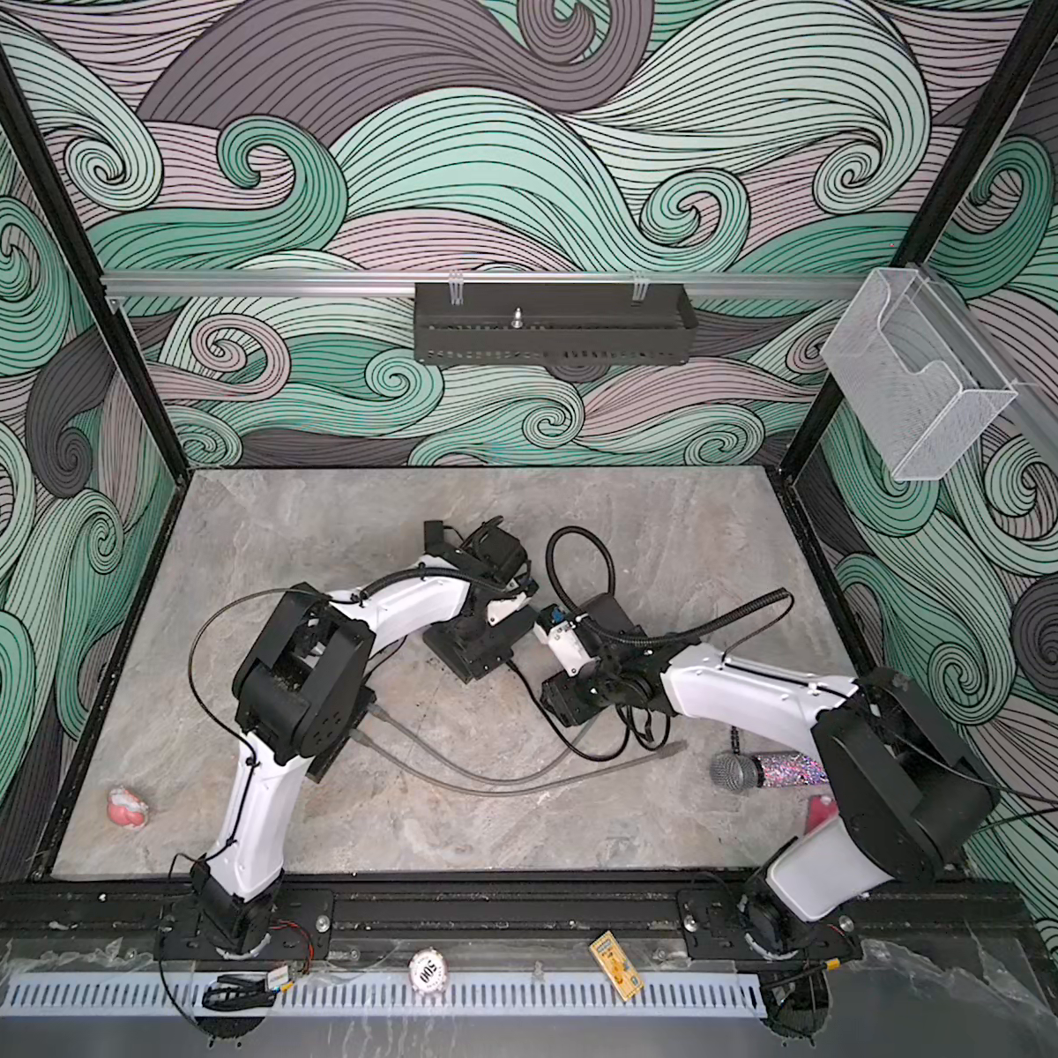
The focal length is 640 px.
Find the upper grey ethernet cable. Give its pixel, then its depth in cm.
(435, 751), 88.6 cm
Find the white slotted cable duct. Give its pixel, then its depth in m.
(442, 994), 0.706 m
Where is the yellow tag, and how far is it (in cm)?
(629, 980), 70.1 cm
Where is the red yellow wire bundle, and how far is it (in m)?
(311, 954), 0.719 m
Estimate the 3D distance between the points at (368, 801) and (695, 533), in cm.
72.0
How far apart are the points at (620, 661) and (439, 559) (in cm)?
23.3
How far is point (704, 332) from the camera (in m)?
1.07
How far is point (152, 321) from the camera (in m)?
1.05
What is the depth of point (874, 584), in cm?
105.4
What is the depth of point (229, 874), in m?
0.62
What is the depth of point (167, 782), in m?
0.86
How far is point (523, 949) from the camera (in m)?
0.73
